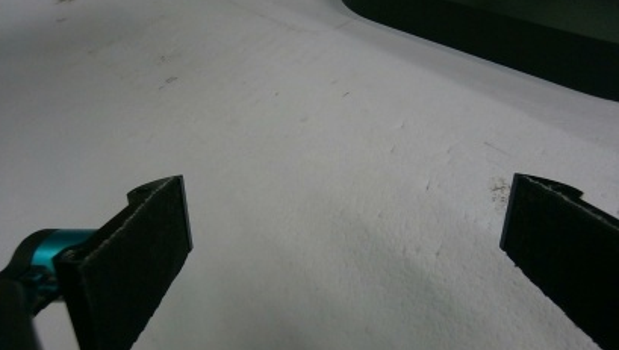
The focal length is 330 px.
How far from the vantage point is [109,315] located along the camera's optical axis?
0.06 m

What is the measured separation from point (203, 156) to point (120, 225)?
4.79 inches

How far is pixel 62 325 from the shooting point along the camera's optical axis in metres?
0.13

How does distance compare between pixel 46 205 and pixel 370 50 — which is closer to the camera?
pixel 46 205

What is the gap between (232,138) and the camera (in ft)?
0.63

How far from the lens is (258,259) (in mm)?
143

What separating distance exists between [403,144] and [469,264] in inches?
2.70

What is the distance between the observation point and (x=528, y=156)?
6.31 inches

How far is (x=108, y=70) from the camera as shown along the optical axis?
0.831 ft

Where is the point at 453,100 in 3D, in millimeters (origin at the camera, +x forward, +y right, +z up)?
(190, 84, 43)

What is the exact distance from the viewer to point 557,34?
0.17 meters

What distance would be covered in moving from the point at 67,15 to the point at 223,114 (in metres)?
0.26

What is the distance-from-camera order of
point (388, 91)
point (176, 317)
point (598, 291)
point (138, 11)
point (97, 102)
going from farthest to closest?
point (138, 11)
point (97, 102)
point (388, 91)
point (176, 317)
point (598, 291)

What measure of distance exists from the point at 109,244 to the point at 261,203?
0.331 ft

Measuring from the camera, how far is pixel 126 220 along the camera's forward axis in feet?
0.22

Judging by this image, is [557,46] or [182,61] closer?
[557,46]

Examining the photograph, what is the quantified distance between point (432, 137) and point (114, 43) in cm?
27.2

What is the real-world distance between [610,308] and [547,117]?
0.14m

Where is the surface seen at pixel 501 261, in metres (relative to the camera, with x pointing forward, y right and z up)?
(0.131, 0.077, -0.035)

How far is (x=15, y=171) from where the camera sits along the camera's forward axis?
0.20 m

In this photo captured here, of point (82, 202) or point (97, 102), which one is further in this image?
point (97, 102)

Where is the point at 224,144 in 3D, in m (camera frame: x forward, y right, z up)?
(0.189, -0.048, 0.017)

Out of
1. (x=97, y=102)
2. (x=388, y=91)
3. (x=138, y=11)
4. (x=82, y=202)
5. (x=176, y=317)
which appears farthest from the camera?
(x=138, y=11)
